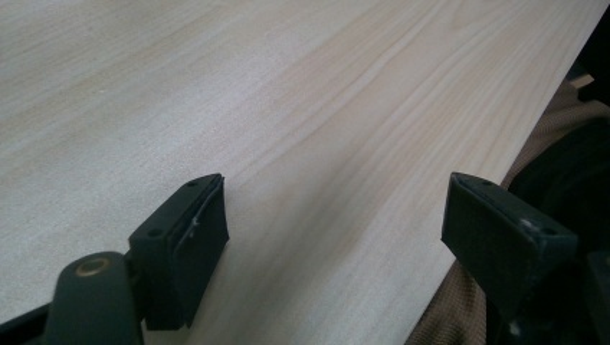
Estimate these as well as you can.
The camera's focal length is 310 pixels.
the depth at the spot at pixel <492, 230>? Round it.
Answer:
3 in
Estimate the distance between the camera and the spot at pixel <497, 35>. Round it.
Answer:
7 in
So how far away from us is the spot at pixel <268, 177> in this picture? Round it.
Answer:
5 in
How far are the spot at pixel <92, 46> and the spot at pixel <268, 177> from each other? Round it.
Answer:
3 in
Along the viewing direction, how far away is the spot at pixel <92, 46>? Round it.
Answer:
4 in
